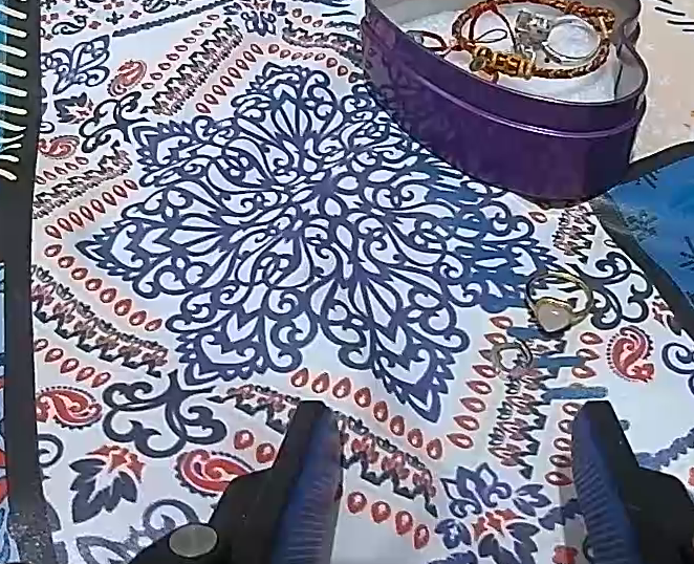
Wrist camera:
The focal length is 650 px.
I'd like the distance from the camera to the point at column 279, row 506. [mm]
90 millimeters
I'd like the distance from the camera to the point at column 364, row 243. [mm]
178 millimeters
I'd like the distance from the camera to the point at column 426, row 355. [mm]
157 millimeters
I'd like the distance from the camera to the point at column 579, row 394. [mm]
148 millimeters
I'd like the distance from the camera to the point at column 402, row 230. [mm]
182 millimeters
I'd like the distance from the camera to the point at column 254, row 288. [mm]
164 millimeters
